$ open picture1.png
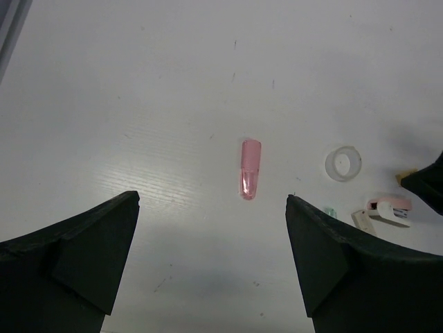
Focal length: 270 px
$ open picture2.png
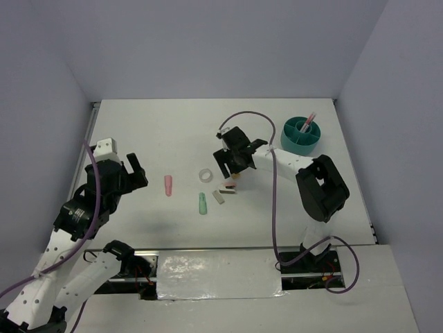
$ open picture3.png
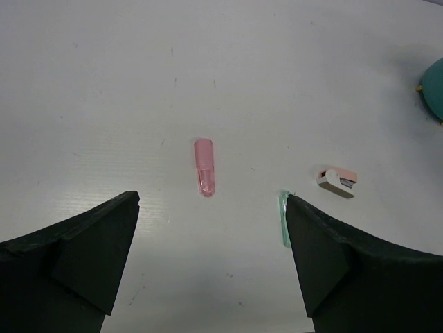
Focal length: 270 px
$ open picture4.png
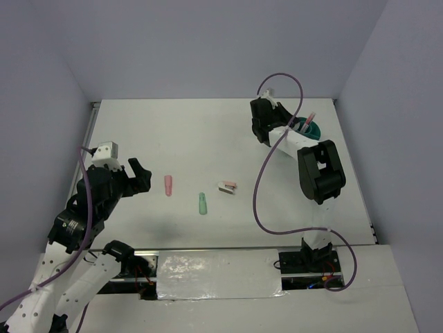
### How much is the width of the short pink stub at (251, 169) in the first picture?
2.6 cm

